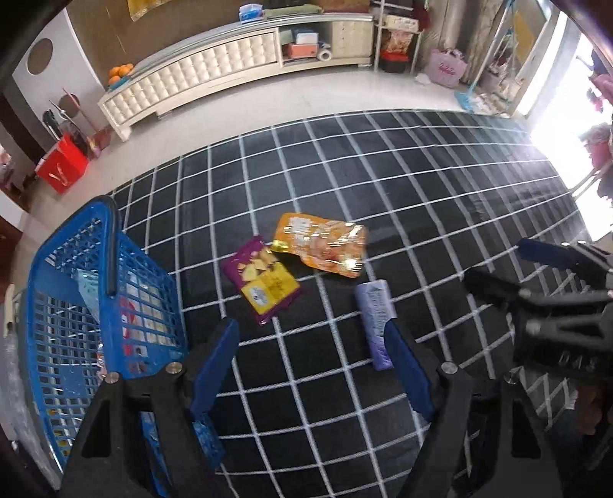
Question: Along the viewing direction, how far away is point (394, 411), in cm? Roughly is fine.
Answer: Maybe 18 centimetres.

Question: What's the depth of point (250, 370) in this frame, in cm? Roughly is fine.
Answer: Depth: 20 centimetres.

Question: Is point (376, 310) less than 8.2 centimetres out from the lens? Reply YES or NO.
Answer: NO

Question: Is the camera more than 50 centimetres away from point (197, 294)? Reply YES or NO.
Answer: NO

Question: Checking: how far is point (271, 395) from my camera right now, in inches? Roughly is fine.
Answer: Roughly 7 inches from the viewpoint.

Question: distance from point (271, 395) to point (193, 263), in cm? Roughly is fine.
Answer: I'd say 16 centimetres.

